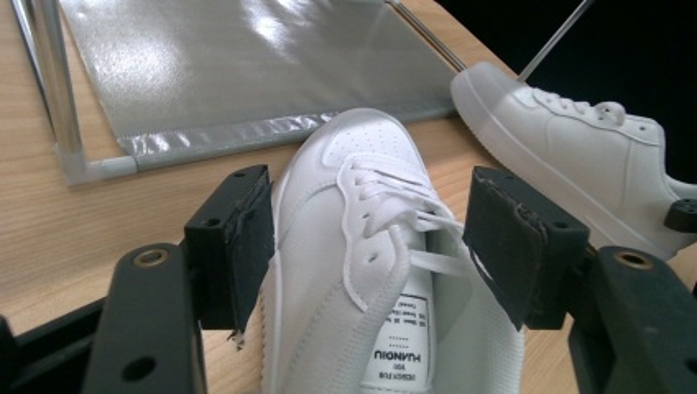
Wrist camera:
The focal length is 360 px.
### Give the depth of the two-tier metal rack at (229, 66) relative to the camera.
The camera is 31.0 centimeters from the two-tier metal rack at (229, 66).

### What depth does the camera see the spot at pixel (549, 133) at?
Approximately 34.2 centimeters.

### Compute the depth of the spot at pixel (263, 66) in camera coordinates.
32.9 centimeters.

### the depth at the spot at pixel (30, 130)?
20.7 centimeters or so.

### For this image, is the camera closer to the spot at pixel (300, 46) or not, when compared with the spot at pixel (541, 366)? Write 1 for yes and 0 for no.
0

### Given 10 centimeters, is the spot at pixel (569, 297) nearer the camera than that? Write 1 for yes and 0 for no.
1

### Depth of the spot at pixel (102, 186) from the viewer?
Depth: 20.5 centimeters.

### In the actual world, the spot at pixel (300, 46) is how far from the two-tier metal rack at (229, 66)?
About 9.6 centimeters, straight-line.

